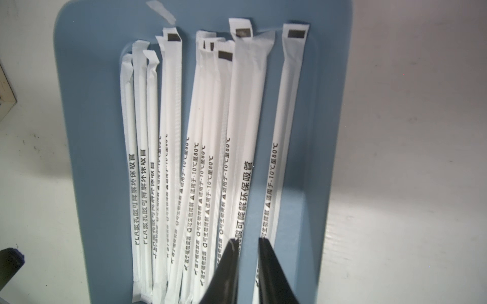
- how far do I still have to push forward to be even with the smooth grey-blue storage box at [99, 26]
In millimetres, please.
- 84 mm
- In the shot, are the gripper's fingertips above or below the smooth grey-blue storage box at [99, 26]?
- below
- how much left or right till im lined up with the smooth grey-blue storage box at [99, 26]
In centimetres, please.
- left: 10.5 cm
